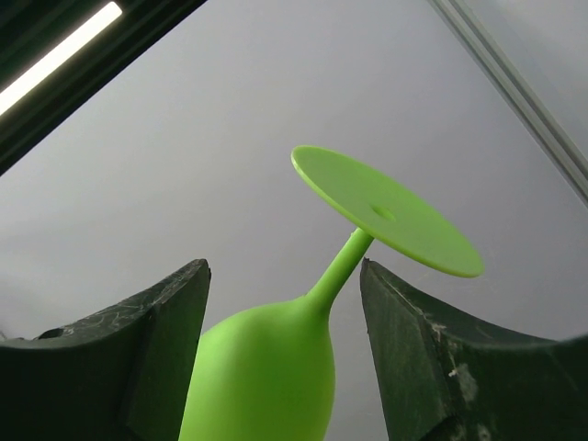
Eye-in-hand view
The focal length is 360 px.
The z-distance from the camera to pixel (x=514, y=62) is 594 millimeters.
Pixel (x=502, y=28) lies at roughly 571 millimeters from the camera.
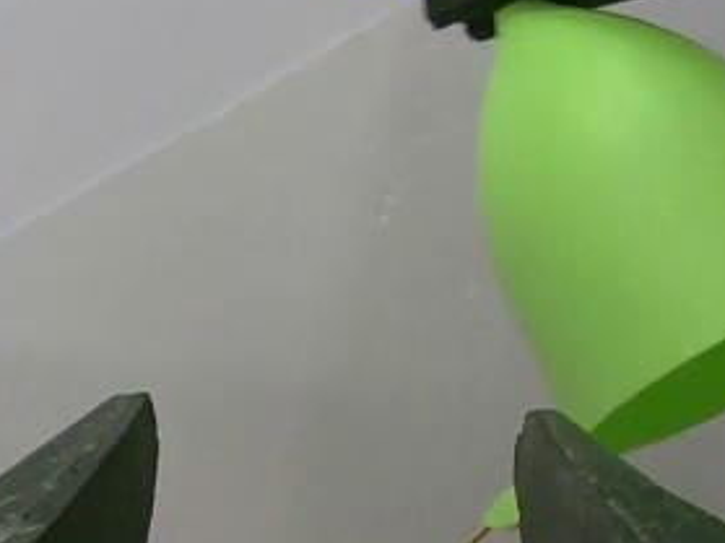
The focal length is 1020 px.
The z-distance from the camera to pixel (x=133, y=422) is 131 millimeters.
Pixel (x=6, y=393) lies at roughly 645 millimeters from the camera.
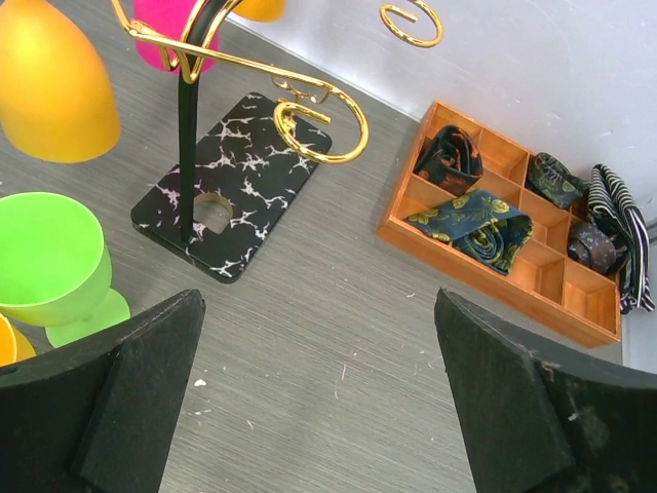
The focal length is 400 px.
The z-distance from the camera to pixel (x=247, y=313) is 447 millimeters.
Pixel (x=375, y=353) lies at roughly 468 millimeters from the camera.
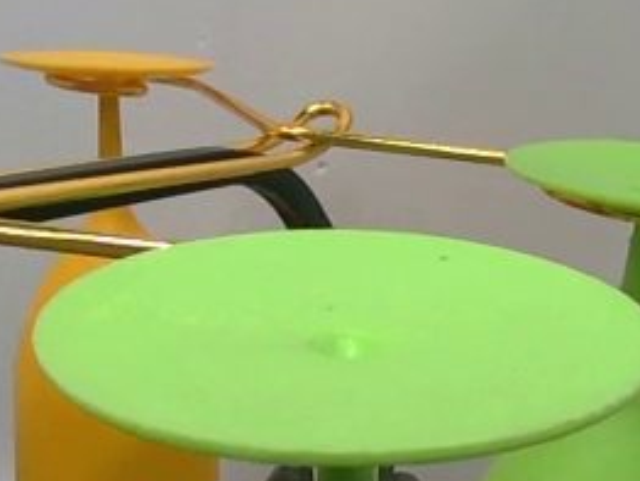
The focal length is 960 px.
The z-distance from the camera to pixel (x=316, y=418) is 98 millimeters.
Pixel (x=465, y=1) lies at roughly 418 millimeters from the camera.
